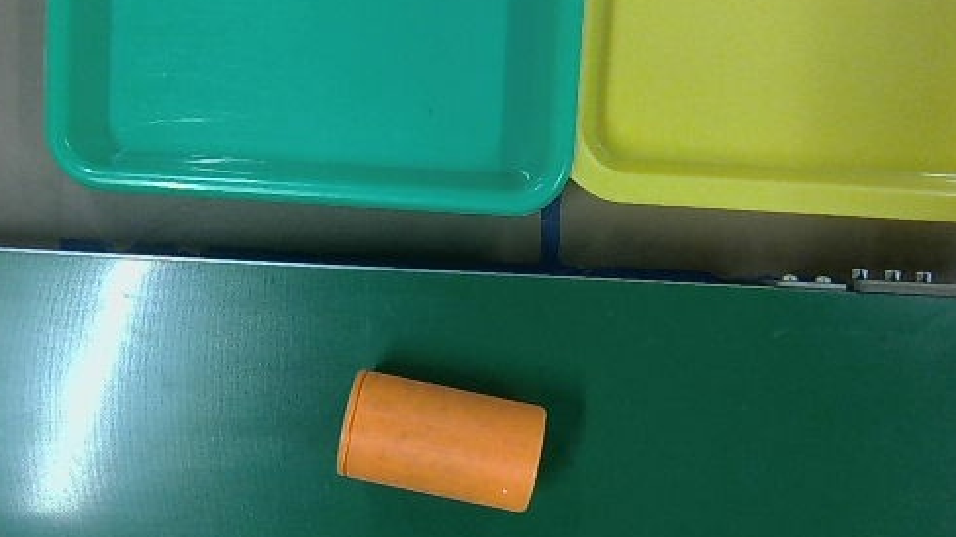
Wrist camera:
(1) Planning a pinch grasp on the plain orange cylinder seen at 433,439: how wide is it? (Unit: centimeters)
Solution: The real width of the plain orange cylinder seen at 433,439 is roughly 4.4 centimeters.
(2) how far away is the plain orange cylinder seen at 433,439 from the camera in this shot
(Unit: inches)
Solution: The distance between the lens and the plain orange cylinder seen at 433,439 is 14.7 inches.
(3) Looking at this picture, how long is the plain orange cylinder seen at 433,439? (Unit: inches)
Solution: The length of the plain orange cylinder seen at 433,439 is about 3.2 inches.
